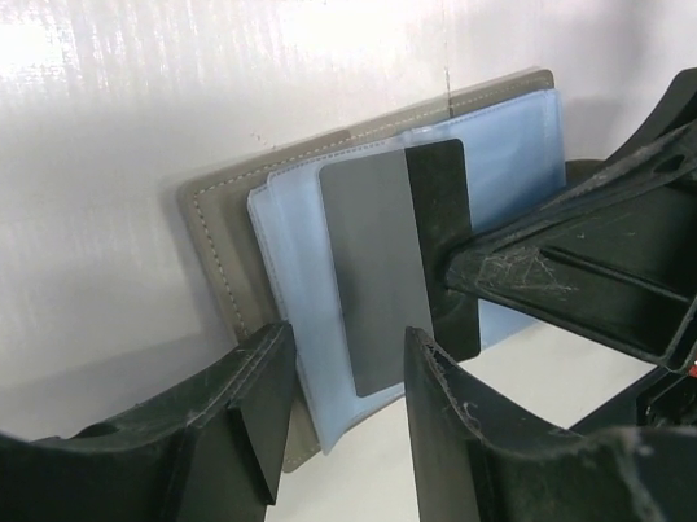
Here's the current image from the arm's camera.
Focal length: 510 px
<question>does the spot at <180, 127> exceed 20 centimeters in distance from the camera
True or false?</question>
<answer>false</answer>
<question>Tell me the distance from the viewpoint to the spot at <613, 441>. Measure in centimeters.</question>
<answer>Its depth is about 3.2 centimeters.</answer>
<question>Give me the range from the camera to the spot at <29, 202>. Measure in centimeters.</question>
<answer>Looks like 12.2 centimeters.</answer>
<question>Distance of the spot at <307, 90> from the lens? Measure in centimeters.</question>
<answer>Approximately 15.6 centimeters.</answer>
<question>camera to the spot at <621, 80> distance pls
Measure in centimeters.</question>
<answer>Depth: 24.4 centimeters.</answer>
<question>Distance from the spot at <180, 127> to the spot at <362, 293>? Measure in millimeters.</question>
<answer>They're about 78 millimeters apart.</answer>
